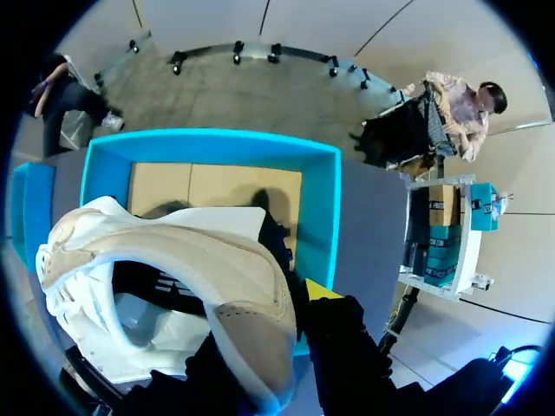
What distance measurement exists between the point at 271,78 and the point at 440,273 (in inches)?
74.04

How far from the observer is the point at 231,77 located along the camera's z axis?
3.378 feet

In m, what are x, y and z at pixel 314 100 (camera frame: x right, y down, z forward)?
(0.186, -0.855, 1.196)

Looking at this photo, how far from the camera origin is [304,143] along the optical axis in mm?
209

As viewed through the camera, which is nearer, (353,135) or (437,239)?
(437,239)

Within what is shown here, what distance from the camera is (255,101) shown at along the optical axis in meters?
1.083

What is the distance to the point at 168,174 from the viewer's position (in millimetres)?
282

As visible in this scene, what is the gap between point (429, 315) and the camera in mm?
1147

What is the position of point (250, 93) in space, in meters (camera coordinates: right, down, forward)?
(-0.281, -0.850, 1.071)

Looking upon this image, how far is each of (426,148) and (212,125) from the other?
4.362 ft

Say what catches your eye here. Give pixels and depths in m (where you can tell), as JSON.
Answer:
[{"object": "open teal cardboard shoebox", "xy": [207, 138], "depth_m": 0.189}, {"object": "white lace-up sneaker", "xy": [173, 260]}]

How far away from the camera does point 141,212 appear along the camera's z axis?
26.8 centimetres

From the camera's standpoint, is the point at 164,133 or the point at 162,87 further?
the point at 162,87

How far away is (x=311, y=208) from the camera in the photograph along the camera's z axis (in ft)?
0.951

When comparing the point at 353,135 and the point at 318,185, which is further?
the point at 353,135

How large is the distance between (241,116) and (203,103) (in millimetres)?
305

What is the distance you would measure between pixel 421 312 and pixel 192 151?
2064 mm

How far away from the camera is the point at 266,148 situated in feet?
0.743
